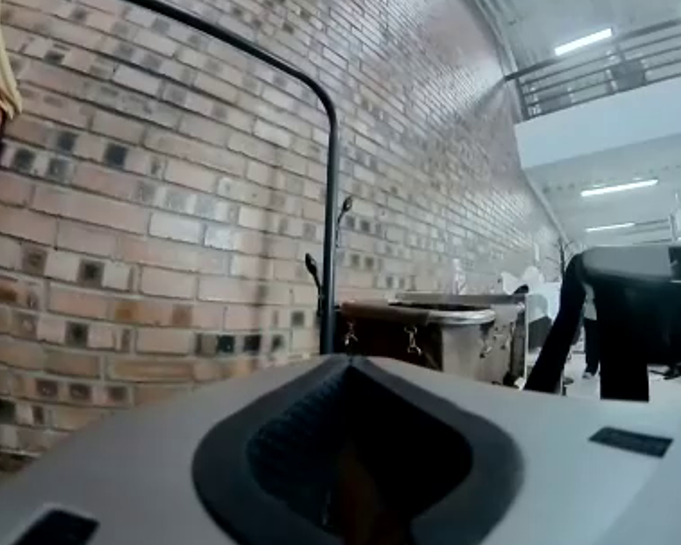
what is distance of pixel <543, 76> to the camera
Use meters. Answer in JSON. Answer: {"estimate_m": 2.803}
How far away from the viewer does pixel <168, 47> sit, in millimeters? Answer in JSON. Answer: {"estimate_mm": 462}
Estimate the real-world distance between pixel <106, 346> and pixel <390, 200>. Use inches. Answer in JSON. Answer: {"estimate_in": 39.0}
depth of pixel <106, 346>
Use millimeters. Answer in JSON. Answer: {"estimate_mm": 456}
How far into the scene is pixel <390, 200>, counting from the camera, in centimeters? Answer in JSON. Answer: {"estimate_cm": 103.6}
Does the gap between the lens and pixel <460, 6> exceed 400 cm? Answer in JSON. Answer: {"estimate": false}
